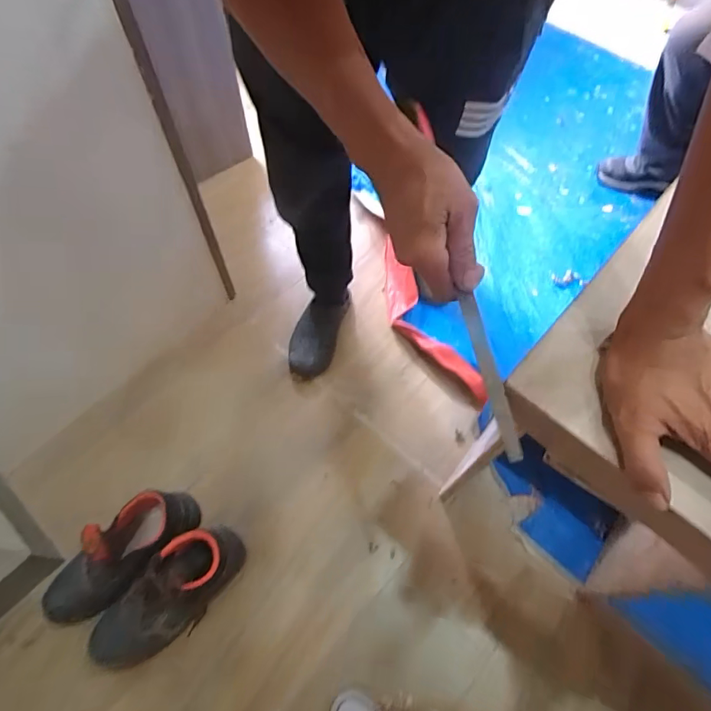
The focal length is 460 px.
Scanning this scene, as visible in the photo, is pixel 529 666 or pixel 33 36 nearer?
pixel 33 36

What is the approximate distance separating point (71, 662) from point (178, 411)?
505 mm

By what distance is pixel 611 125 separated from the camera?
1540 millimetres

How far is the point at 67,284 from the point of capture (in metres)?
0.80

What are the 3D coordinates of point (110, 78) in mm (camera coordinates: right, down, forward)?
(-339, -383, 643)

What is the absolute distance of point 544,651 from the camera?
78.8 cm

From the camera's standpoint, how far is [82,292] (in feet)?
2.73

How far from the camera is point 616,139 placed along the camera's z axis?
1539 millimetres

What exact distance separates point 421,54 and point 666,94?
0.90m

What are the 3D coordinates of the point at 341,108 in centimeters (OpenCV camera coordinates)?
(-1.1, -18.0, 33.8)

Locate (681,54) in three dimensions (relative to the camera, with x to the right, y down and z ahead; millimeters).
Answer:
(739, -682, 1052)

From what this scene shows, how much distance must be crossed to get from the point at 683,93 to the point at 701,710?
4.087 ft

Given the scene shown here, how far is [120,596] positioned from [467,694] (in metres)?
0.59

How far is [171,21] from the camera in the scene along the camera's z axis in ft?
3.35

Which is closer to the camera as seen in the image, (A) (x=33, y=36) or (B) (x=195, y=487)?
(A) (x=33, y=36)

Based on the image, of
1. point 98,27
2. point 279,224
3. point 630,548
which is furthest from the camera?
point 279,224

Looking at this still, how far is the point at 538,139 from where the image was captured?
4.905ft

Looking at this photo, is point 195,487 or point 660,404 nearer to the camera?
point 660,404

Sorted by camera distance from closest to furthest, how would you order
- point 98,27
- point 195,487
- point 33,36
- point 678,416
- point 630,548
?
point 678,416 → point 33,36 → point 98,27 → point 630,548 → point 195,487

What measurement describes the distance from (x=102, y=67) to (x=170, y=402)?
690 mm

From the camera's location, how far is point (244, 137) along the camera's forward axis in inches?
55.04

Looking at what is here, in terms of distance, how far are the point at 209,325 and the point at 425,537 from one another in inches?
28.46

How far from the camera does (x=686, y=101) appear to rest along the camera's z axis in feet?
3.51
